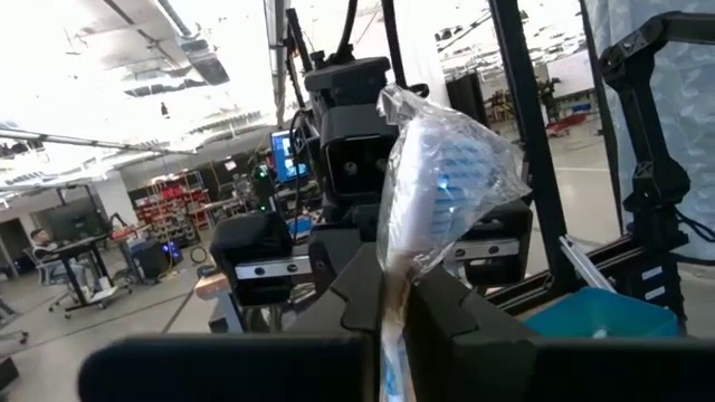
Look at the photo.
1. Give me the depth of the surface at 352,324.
6 centimeters
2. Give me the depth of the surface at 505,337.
6 centimeters
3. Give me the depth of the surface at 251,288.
23 centimeters
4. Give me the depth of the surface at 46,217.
458 centimeters
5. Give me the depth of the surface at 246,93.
508 centimeters
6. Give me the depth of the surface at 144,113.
479 centimeters
